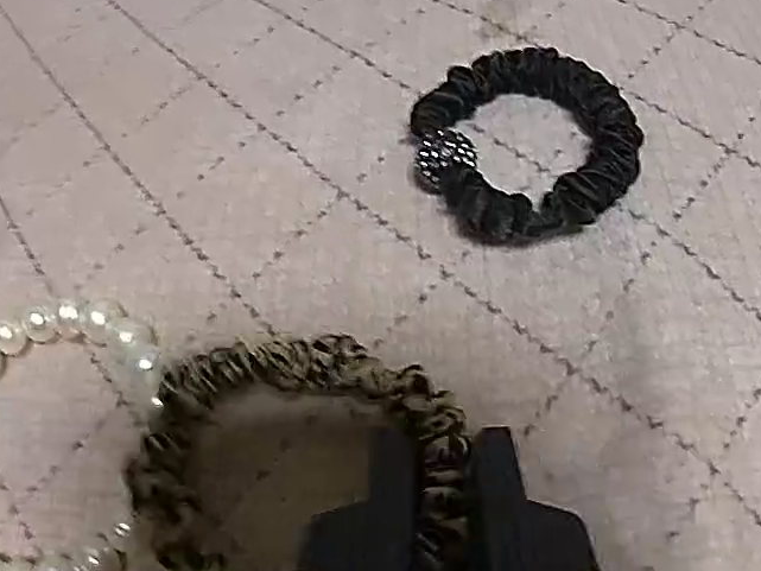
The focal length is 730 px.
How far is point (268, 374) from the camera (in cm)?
13.8
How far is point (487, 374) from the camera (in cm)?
13.6
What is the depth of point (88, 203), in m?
0.18
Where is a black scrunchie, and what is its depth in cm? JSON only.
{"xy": [493, 215], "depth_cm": 15.1}
